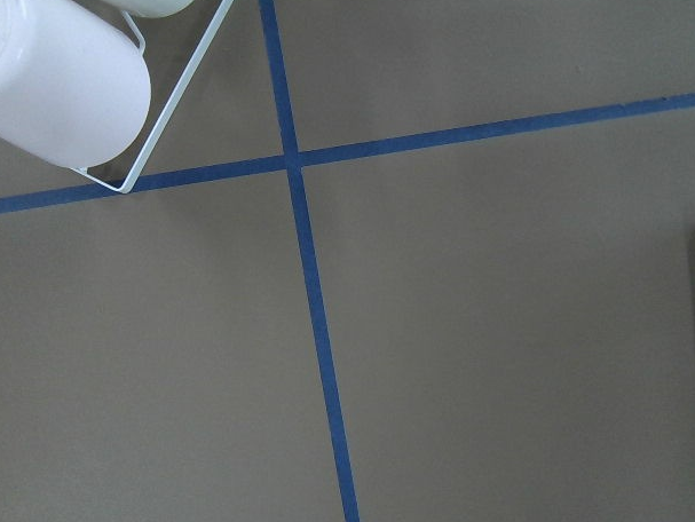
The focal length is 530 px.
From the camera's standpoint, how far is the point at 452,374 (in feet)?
1.215

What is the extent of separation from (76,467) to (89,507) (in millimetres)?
29

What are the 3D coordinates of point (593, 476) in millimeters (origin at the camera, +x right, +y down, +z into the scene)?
(176, 155, 380)

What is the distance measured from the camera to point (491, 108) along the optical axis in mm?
369

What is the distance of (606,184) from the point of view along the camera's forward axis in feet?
1.232

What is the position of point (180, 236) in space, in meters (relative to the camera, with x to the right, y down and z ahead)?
(-0.111, -0.016, 0.354)

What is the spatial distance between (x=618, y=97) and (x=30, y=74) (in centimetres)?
35.8

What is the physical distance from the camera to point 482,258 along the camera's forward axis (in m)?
0.370

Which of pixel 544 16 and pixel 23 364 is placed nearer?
pixel 23 364

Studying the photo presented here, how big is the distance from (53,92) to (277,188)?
165 mm

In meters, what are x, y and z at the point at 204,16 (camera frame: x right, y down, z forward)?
(-0.094, -0.161, 0.351)

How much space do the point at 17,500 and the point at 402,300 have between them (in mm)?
291

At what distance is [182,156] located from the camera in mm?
353

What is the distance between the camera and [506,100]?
0.369 metres

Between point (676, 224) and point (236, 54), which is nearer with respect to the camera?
point (236, 54)

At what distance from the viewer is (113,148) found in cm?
26.0

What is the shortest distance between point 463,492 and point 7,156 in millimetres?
382

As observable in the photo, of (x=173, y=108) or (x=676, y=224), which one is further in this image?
(x=676, y=224)

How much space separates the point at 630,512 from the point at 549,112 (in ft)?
0.958

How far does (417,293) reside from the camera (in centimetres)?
36.7

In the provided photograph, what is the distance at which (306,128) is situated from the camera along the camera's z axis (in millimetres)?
359
